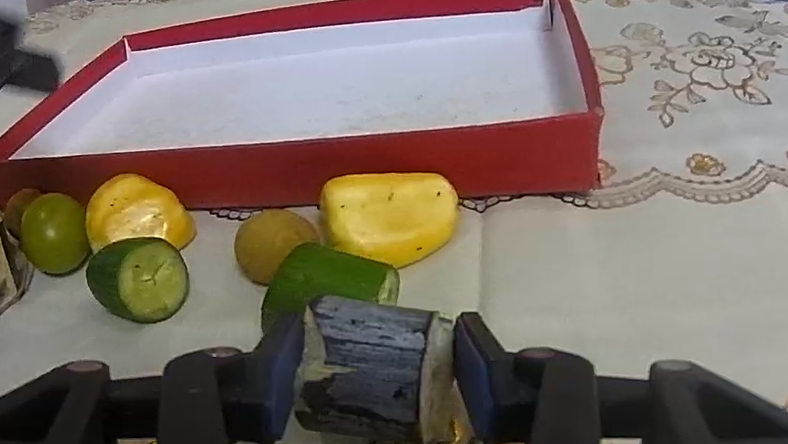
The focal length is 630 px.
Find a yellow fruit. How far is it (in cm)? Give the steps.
Position in the image: (269, 233)
Endpoints: (239, 266), (300, 216)
Span in the image = √((300 - 239)² + (266 - 216)²) = 79 px
Real span ≈ 2.9 cm
Distance = focal length · real span / span in the image = 630 · 2.9 / 79 = 23.1 cm
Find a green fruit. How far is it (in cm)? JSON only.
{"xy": [54, 241], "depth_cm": 24.0}
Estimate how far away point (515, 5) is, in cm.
38.9
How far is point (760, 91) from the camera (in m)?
0.295
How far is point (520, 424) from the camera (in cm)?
9.0
